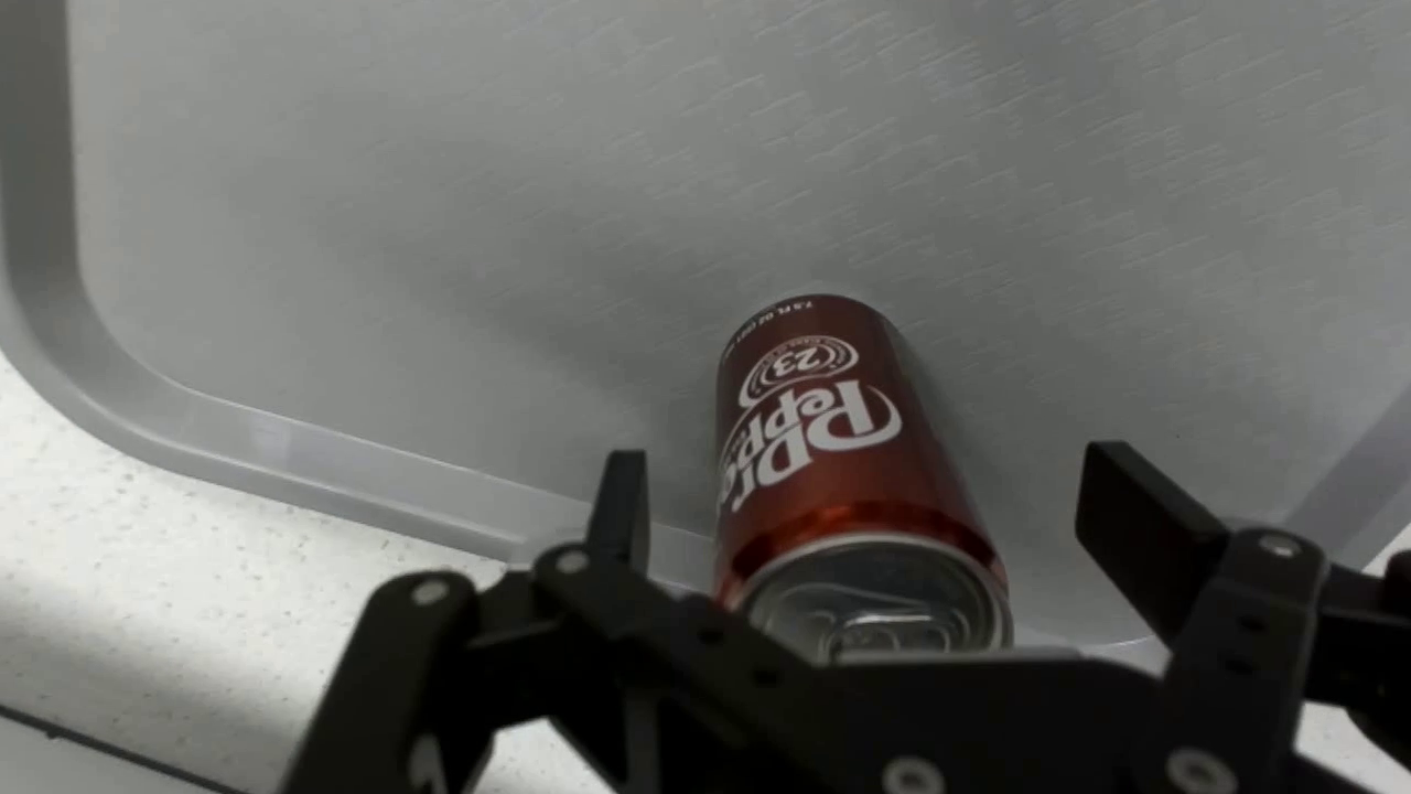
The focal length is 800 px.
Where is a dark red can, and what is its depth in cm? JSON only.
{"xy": [816, 451], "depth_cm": 15.8}
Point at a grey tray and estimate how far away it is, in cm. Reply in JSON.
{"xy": [440, 221], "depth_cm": 21.9}
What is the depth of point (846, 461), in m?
0.154
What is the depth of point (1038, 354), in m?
0.236
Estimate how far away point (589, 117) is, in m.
0.205
